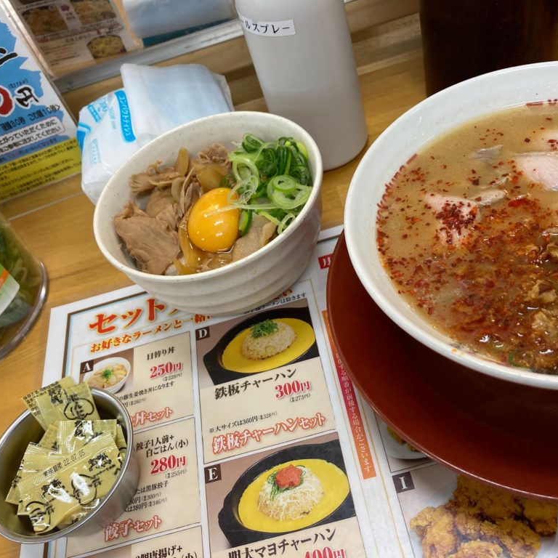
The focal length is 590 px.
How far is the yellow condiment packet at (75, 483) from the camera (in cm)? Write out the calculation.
Edges: (18, 512), (119, 456)
Real size ≈ 5.5 cm
Apparent size = √((119 − 18)² + (512 − 456)²) = 115 px
Depth = focal length × real size ÷ apparent size = 590 × 5.5 ÷ 115 = 28.2 cm
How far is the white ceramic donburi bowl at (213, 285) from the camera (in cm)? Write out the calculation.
Edges: (93, 214), (320, 214)
Real size ≈ 12.8 cm
Apparent size = 320 − 93 = 227 px
Depth = focal length × real size ÷ apparent size = 590 × 12.8 ÷ 227 = 33.3 cm
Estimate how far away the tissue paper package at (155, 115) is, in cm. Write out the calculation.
Edges: (80, 184), (227, 85)
Real size ≈ 12.7 cm
Apparent size = √((227 − 80)² + (184 − 85)²) = 177 px
Depth = focal length × real size ÷ apparent size = 590 × 12.7 ÷ 177 = 42.3 cm
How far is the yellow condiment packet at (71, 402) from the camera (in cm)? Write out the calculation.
Edges: (36, 419), (95, 406)
Real size ≈ 3.1 cm
Apparent size = √((95 − 36)² + (419 − 406)²) = 60 px
Depth = focal length × real size ÷ apparent size = 590 × 3.1 ÷ 60 = 30.5 cm
